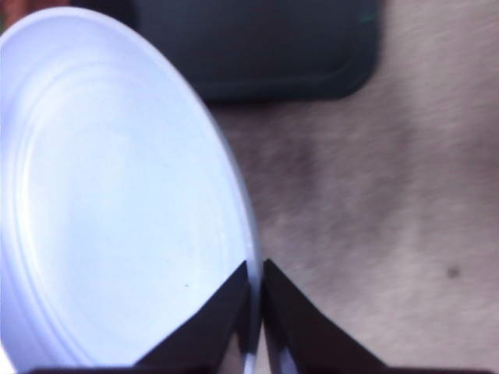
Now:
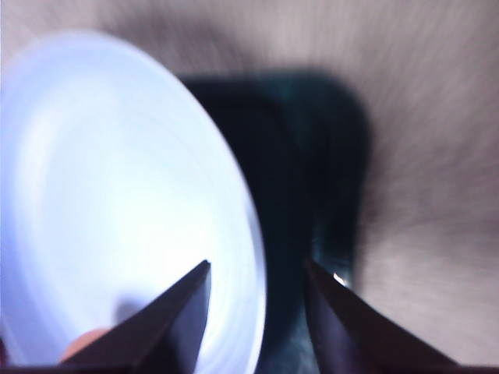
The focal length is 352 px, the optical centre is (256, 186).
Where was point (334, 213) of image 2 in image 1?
out of view
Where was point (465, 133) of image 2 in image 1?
out of view
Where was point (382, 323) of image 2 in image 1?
on the gripper
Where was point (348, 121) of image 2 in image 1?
out of view
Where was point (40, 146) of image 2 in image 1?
out of view
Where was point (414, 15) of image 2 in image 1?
out of view
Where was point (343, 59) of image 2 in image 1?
out of view
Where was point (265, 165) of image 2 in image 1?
out of view
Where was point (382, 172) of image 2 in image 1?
out of view
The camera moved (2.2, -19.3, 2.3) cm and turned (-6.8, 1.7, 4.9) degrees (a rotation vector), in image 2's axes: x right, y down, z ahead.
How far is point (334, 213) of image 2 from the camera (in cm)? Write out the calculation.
In image 1: out of view, so can't triangulate
Depth by eye ≈ 13.7 cm
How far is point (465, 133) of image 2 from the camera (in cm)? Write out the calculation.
In image 1: out of view, so can't triangulate
Depth by eye ≈ 11.6 cm
